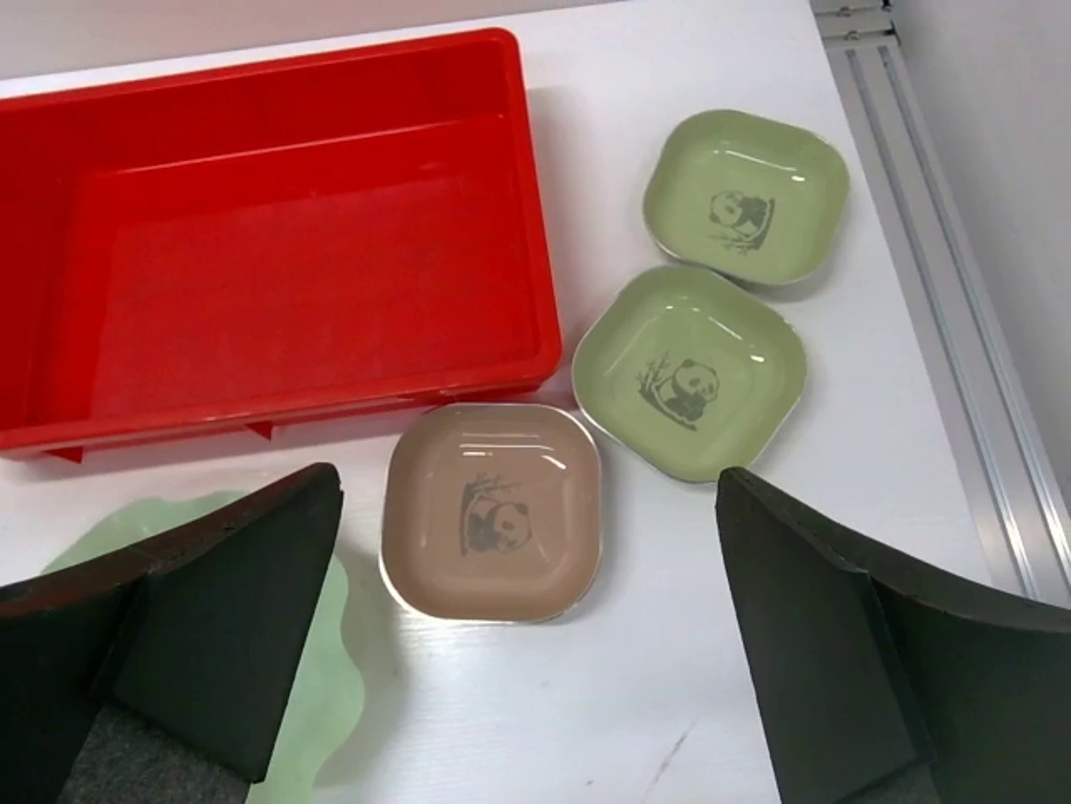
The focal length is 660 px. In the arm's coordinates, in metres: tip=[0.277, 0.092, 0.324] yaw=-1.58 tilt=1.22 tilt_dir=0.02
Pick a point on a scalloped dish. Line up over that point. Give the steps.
Scalloped dish: pixel (325, 707)
Where the gripper would land: (583, 582)
Offset right in the image ≈ -0.152 m
Offset up in the image ≈ -0.074 m
Image right, in the arm's axes = (cos(yaw), sin(yaw)) = (cos(-1.58), sin(-1.58)) = (-0.009, -1.000)
Image up, in the arm's axes = (-sin(yaw), cos(yaw)) = (1.000, -0.009)
Move = offset right × image right + offset up × image up = -0.152 × (-0.009, -1.000) + (-0.074) × (1.000, -0.009) = (-0.073, 0.153) m
New position = tip + move = (0.277, 0.092) + (-0.073, 0.153) = (0.204, 0.245) m
Length of the move = √((-0.073)² + 0.153²) = 0.170 m
Already lined up (within 0.02 m)? 0.170 ≥ 0.02, so no
